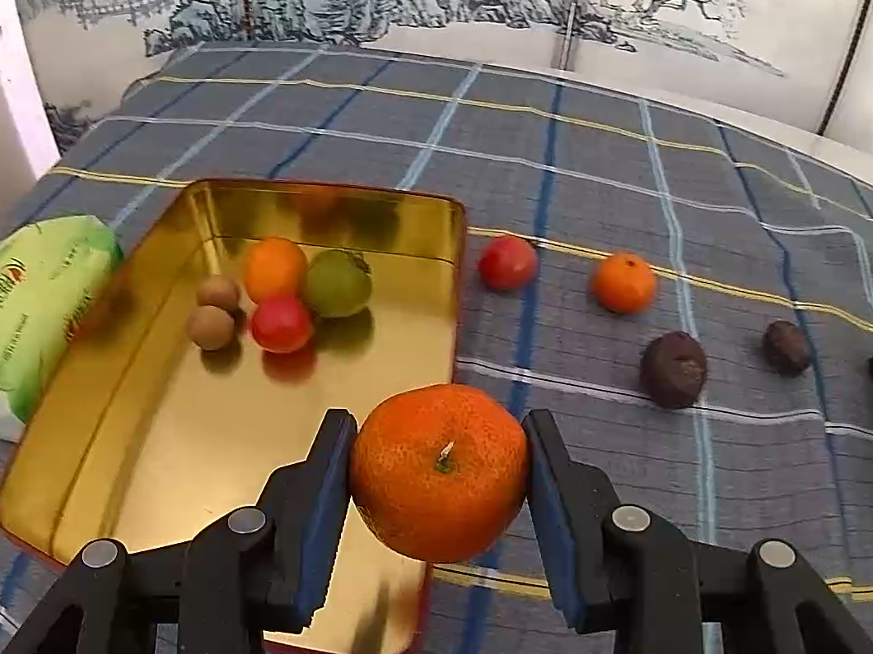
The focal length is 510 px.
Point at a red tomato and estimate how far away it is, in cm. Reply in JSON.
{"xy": [509, 264], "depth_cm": 28.9}
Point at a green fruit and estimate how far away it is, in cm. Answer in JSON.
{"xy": [335, 289], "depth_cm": 26.1}
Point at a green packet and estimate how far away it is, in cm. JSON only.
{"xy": [20, 308], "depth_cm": 20.0}
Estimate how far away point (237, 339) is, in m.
0.26
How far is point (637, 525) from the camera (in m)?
0.07
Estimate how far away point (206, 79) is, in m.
0.53
